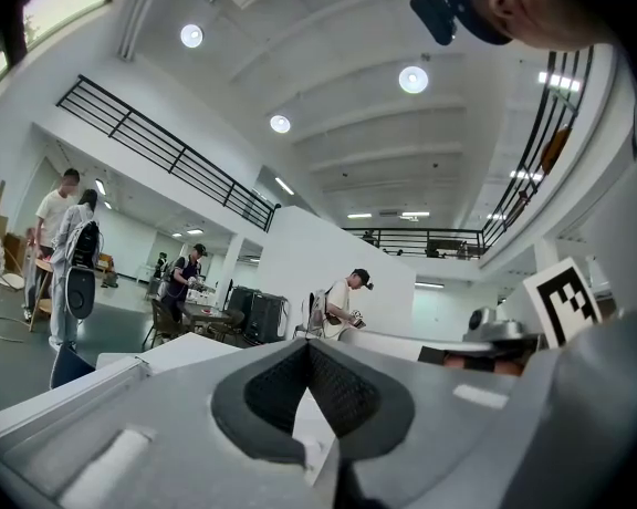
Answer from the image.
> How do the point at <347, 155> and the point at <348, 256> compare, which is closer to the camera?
The point at <348, 256>, it seems.
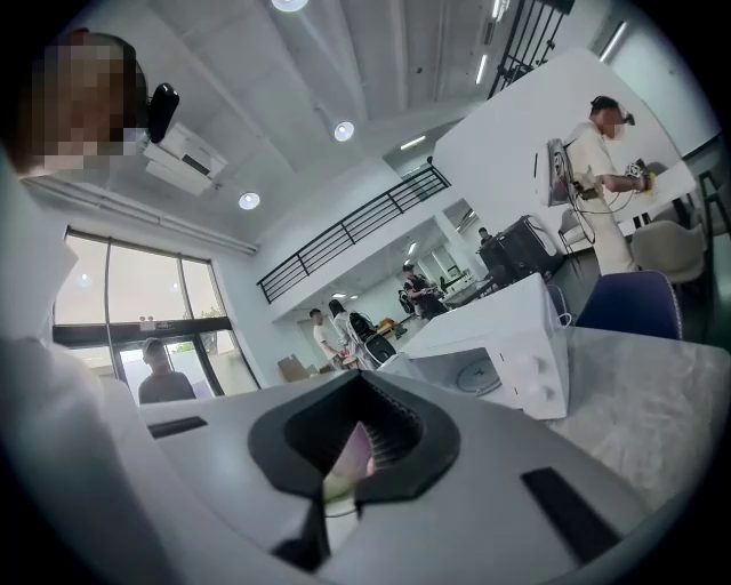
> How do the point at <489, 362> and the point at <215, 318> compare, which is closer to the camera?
The point at <489, 362>, it seems.
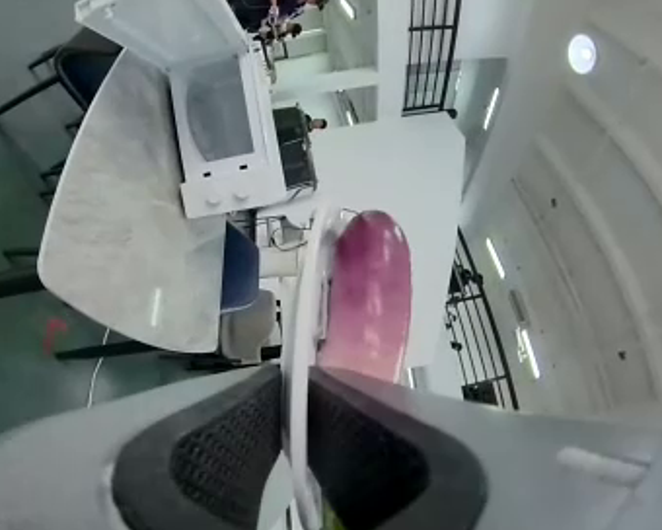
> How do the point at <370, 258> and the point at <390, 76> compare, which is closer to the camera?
The point at <370, 258>, it seems.
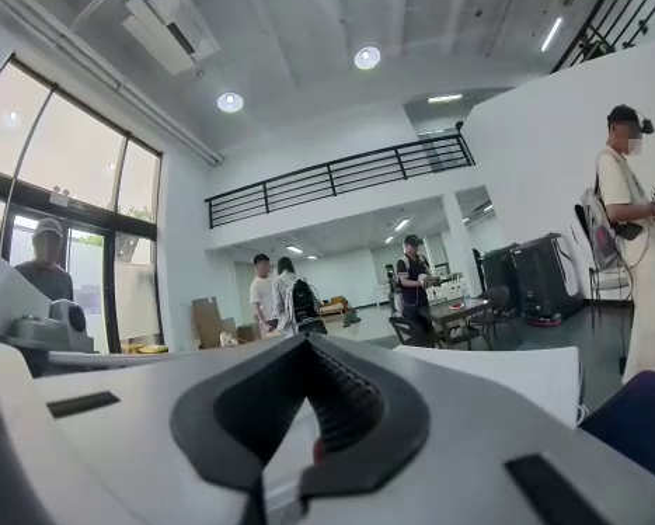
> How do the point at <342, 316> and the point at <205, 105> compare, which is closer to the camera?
The point at <205, 105>, it seems.
